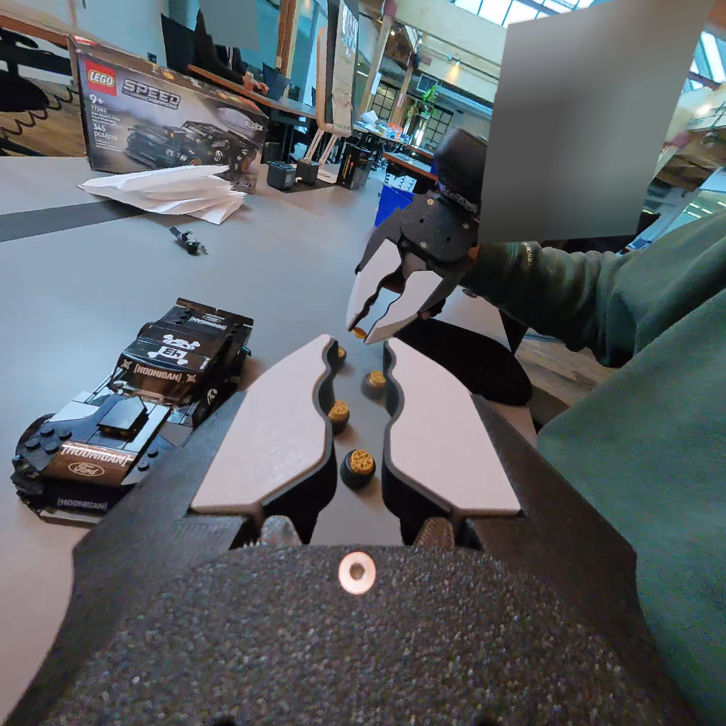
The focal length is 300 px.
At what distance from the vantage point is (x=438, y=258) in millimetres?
279

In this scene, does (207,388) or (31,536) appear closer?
(31,536)

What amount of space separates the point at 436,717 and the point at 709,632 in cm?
20.9

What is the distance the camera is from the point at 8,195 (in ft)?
1.118

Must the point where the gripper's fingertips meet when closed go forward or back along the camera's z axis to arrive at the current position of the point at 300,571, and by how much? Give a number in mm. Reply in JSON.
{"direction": "back", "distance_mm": 95}

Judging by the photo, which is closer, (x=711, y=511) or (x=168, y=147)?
(x=711, y=511)

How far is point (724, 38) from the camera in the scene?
319.1 centimetres

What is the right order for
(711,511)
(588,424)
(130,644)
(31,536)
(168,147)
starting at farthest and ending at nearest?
(168,147) → (588,424) → (711,511) → (31,536) → (130,644)

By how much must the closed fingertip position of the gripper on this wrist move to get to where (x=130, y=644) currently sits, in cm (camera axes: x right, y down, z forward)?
(-3.0, 4.7, -10.2)

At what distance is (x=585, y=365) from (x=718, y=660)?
117.50 inches

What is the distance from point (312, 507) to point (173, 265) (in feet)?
1.221

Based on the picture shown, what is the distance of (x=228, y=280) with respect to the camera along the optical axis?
0.362m

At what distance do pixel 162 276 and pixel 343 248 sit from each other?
1.126ft

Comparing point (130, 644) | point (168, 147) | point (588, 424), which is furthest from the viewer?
point (168, 147)

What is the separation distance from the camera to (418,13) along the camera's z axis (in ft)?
16.098

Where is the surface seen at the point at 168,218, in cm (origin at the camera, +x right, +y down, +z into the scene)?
(-27.5, -20.4, 43.0)

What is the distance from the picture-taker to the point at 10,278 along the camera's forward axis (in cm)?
25.3

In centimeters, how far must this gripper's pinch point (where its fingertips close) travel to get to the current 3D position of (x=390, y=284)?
21.0

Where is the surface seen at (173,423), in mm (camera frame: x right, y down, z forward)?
(-111, 35, 178)

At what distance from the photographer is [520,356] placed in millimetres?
2268

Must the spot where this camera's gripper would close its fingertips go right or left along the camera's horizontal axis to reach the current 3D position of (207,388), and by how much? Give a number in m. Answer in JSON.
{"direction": "left", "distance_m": 0.103}

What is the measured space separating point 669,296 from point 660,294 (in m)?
0.024

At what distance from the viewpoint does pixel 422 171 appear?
2.362m

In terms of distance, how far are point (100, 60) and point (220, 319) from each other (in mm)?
431

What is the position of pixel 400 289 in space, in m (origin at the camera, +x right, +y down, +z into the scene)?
(0.042, -0.083, 0.347)

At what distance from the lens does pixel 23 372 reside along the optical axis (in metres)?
0.197
